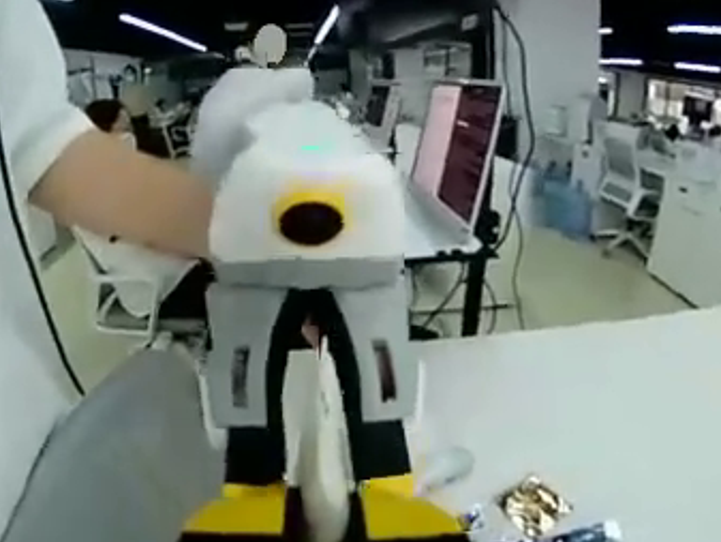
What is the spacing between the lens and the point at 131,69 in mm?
4715

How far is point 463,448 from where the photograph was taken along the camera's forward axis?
0.422 meters

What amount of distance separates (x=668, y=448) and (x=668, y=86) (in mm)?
5795

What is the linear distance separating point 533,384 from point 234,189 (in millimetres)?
529

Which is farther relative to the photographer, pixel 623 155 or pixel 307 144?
pixel 623 155

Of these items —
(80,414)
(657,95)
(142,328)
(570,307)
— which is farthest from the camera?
(657,95)

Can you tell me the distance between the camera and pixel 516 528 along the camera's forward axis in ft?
1.157

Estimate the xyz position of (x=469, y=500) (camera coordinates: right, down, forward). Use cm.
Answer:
(11.0, 22.4, 39.1)

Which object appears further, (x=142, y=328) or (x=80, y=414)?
(x=142, y=328)

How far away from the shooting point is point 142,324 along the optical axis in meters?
1.424

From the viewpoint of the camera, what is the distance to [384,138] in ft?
4.987

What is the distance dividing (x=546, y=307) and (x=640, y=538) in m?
2.164

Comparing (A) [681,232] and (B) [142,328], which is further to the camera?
(A) [681,232]

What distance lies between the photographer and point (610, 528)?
13.08 inches

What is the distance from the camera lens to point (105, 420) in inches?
10.89

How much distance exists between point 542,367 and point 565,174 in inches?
140.18

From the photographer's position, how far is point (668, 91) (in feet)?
14.107

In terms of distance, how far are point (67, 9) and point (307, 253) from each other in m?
5.541

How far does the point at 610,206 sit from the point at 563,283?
1.101 metres

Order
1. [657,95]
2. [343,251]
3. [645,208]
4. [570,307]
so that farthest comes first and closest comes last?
[657,95] > [645,208] > [570,307] > [343,251]

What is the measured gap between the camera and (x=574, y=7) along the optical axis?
3840 mm

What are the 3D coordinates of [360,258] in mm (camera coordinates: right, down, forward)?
(0, -5, 171)

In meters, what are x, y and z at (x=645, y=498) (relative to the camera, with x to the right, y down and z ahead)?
(0.308, 0.235, 0.361)
